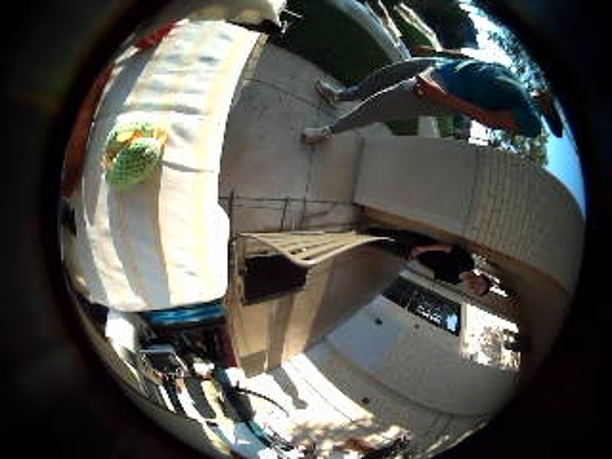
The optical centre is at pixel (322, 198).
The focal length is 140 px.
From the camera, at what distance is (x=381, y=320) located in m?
2.854

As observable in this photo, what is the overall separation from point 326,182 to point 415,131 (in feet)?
9.807

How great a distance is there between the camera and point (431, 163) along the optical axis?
3.353 feet

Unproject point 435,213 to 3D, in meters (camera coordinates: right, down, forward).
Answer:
(0.994, 0.016, 1.015)

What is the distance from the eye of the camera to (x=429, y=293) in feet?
11.617

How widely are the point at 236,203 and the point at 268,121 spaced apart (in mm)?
606

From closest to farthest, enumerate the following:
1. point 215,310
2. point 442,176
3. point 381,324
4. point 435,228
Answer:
1. point 215,310
2. point 442,176
3. point 435,228
4. point 381,324

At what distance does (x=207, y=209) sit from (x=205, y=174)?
4.9cm

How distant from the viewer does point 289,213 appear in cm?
116.8

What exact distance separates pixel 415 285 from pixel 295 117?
18.827 ft

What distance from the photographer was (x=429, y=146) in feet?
3.334

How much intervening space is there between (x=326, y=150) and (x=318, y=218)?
65.3cm

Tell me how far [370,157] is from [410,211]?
726 mm

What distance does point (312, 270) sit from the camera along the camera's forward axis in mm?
1606

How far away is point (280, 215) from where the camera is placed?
1.110 meters

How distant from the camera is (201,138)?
147 millimetres

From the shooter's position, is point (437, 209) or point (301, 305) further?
point (301, 305)

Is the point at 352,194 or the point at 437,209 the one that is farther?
the point at 352,194

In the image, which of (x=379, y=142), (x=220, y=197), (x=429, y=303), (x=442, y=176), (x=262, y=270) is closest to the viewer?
(x=262, y=270)

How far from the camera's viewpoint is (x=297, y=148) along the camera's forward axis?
1.064 metres

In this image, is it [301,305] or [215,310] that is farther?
[301,305]

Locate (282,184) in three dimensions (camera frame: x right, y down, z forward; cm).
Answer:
(-27.7, -20.1, 105.9)

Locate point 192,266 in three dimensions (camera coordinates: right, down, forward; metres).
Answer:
(-0.200, 0.088, 0.170)
